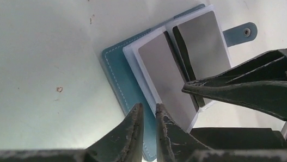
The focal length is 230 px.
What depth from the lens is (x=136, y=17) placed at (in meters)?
0.21

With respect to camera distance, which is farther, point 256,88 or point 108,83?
point 108,83

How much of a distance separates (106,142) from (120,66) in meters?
0.11

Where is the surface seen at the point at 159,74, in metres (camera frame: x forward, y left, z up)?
(0.204, -0.014, 0.005)

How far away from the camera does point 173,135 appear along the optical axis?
9.2 cm

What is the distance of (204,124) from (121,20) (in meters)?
0.15

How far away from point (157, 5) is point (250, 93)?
5.04 inches

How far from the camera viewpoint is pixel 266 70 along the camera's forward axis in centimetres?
16.4

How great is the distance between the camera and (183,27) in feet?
0.74

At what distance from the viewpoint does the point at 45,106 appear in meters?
0.15

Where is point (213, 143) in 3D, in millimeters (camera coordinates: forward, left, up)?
(189, -58, -51)

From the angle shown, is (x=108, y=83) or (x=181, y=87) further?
(x=181, y=87)

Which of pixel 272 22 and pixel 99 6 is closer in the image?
pixel 99 6

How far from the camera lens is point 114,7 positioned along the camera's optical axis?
0.19 m

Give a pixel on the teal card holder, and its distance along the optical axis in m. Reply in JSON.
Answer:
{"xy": [116, 70], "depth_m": 0.189}

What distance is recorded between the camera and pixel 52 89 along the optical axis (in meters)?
0.16

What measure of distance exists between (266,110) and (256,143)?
0.06 metres

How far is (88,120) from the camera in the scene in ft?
0.56
